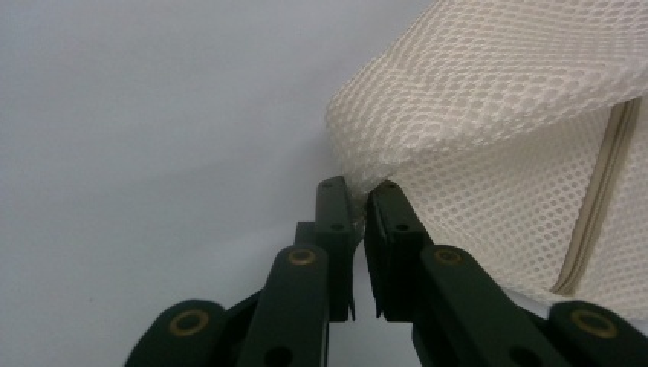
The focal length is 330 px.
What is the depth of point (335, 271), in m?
0.078
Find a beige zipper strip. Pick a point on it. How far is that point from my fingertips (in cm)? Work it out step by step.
Where the fingertips would meet: pixel (352, 205), depth ~ 11.4 cm
Beige zipper strip: pixel (599, 190), depth ~ 17.2 cm
Forward = object depth - fingertip depth = 17.2 - 11.4 = 5.8 cm
Right of the fingertips ~ 13.5 cm
Down from the fingertips ~ -0.4 cm
Total distance = sqrt(forward**2 + right**2 + down**2) = sqrt(5.8**2 + 13.5**2 + (-0.4)**2) = 14.7 cm
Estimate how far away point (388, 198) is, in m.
0.093
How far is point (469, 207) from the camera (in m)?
0.156
